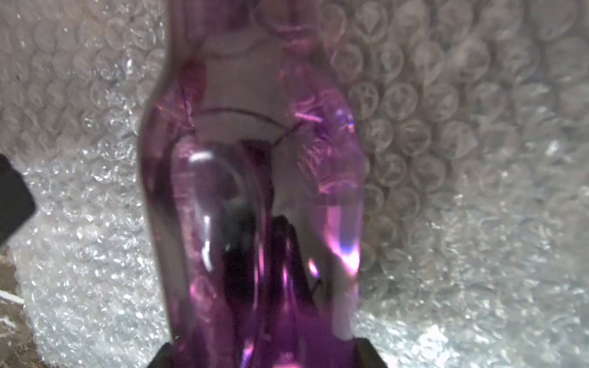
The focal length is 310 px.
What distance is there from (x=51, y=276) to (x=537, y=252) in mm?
207

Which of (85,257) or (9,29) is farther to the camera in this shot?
(85,257)

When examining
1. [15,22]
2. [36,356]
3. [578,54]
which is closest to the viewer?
[578,54]

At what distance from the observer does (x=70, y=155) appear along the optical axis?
123mm

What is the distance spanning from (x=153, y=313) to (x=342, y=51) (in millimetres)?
134

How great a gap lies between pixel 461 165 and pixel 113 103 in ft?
0.40

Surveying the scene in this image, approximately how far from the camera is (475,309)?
108mm

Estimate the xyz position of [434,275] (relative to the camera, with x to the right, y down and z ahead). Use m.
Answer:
(0.046, 0.028, 0.107)

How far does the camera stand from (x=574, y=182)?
9.1 centimetres

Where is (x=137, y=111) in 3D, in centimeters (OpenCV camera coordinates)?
(-5.9, -2.5, 11.0)

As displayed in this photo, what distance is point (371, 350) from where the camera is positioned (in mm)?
89

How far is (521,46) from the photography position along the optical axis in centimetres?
8.3

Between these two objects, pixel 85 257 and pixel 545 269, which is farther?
pixel 85 257

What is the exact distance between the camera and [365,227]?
0.11 metres

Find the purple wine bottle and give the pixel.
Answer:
(246, 147)

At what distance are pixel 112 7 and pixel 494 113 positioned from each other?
0.12 metres

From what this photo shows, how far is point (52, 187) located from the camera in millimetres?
131

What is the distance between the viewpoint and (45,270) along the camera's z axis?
0.15 metres
